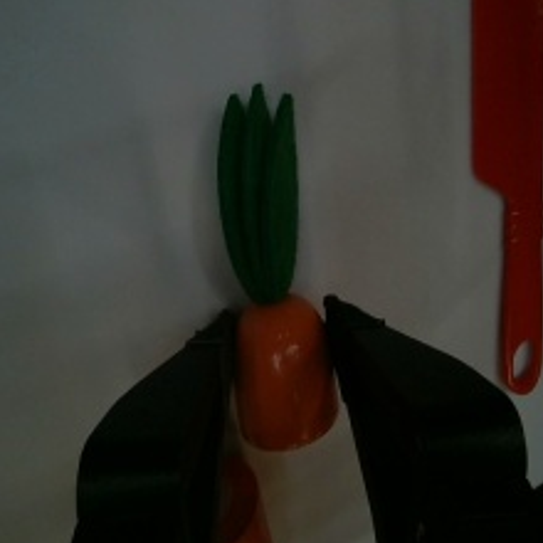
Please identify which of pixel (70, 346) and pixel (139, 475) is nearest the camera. pixel (139, 475)
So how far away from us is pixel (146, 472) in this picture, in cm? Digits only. 7.0
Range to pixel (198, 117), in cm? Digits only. 13.4
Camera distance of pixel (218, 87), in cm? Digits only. 13.4
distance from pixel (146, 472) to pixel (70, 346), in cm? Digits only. 8.1
